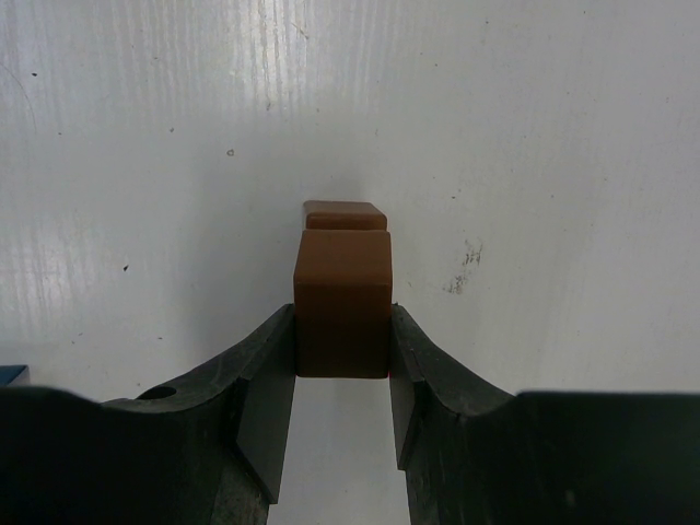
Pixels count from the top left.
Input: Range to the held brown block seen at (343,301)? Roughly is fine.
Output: approximately 128 millimeters
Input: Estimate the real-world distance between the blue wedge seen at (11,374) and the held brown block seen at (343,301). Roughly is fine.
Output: approximately 147 millimeters
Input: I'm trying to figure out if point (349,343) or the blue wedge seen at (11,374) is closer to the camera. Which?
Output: point (349,343)
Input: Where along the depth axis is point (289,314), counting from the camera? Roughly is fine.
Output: approximately 131 millimeters
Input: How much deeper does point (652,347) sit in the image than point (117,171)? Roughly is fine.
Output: approximately 73 millimeters
